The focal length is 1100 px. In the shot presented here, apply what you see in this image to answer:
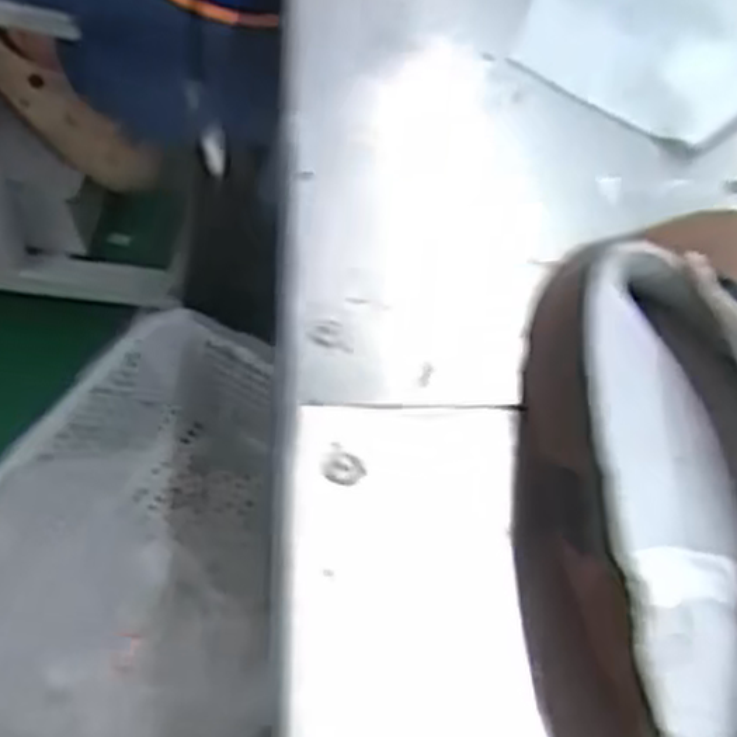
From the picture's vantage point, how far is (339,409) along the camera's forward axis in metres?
0.364

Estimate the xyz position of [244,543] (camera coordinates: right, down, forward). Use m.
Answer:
(-0.113, 0.160, 1.020)

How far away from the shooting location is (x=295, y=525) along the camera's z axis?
0.373 m

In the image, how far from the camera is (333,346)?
0.375m

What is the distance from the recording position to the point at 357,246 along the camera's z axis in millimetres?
405

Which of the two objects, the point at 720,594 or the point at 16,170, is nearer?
the point at 720,594

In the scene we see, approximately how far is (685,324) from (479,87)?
6.86 inches

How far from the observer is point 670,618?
0.834 feet

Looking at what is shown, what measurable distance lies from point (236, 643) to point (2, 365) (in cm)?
53.2

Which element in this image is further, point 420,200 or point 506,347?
point 420,200

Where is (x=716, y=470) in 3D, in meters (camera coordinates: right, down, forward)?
(0.094, 0.028, 0.296)

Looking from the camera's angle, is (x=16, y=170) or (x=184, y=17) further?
(x=16, y=170)

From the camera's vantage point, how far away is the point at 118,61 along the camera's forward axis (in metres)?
0.922

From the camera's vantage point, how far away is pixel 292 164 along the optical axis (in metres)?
0.423

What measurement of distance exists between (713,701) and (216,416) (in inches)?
33.90

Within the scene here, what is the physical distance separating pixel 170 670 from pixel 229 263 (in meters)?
0.538

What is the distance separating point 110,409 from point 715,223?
2.412ft

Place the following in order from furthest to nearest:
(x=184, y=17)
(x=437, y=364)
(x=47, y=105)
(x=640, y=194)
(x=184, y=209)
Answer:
(x=184, y=209), (x=47, y=105), (x=184, y=17), (x=640, y=194), (x=437, y=364)

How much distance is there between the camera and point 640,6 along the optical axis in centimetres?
45.9

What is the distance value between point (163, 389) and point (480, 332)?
746 millimetres

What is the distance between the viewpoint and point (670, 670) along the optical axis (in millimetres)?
248

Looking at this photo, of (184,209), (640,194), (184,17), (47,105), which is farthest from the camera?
(184,209)

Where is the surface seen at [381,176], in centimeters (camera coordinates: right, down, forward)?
(0.5, -7.5, 42.7)
